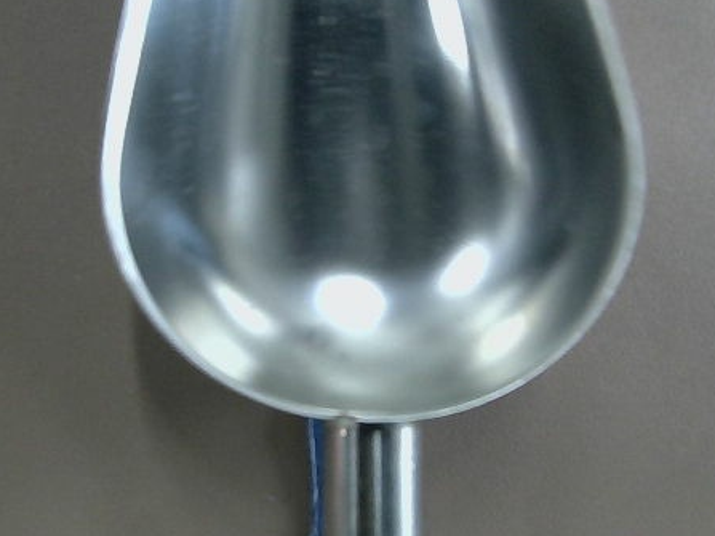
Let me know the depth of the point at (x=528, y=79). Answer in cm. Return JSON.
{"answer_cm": 16.8}

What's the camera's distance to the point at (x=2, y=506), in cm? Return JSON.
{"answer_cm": 17.4}

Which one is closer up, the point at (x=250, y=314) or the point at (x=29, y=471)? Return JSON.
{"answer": "point at (x=250, y=314)"}

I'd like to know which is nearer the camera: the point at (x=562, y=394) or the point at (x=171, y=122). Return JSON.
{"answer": "point at (x=171, y=122)"}

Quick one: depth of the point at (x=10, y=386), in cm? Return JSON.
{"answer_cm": 17.5}

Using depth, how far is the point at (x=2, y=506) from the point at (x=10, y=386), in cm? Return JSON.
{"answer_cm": 3.0}

